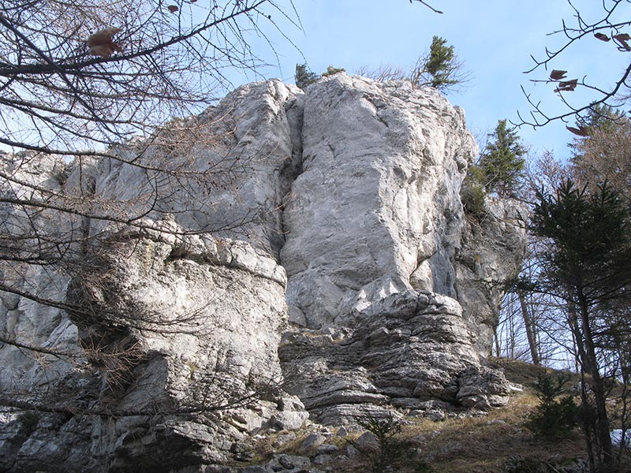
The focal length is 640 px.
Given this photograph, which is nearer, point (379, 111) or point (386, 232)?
point (386, 232)

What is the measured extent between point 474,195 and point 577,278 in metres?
13.0

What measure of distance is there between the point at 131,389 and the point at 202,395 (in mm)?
1048

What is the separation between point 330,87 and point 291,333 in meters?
8.50

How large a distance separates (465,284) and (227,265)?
985 cm

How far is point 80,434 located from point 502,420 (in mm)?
6041

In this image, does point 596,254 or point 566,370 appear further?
point 566,370

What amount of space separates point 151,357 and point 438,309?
17.5ft

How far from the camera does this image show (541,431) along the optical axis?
838 cm

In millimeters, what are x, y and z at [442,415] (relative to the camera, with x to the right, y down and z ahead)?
(1970, 2775, 9891)

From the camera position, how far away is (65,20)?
551 centimetres

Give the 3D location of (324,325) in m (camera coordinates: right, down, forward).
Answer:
(0.19, 1.85, 13.24)

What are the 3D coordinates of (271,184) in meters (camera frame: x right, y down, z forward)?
(-1.08, -1.28, 15.80)

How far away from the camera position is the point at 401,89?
60.1 ft

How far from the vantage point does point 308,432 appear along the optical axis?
29.0 feet

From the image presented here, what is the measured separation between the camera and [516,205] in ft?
73.6

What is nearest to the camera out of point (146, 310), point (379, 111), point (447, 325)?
point (146, 310)

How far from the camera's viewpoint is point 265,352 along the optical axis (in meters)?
9.95

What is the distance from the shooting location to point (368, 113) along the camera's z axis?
661 inches

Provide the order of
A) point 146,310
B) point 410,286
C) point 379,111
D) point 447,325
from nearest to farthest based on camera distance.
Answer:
1. point 146,310
2. point 447,325
3. point 410,286
4. point 379,111

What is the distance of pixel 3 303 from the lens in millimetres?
16438

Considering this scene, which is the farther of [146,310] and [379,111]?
[379,111]

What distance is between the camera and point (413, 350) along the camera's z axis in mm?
10984
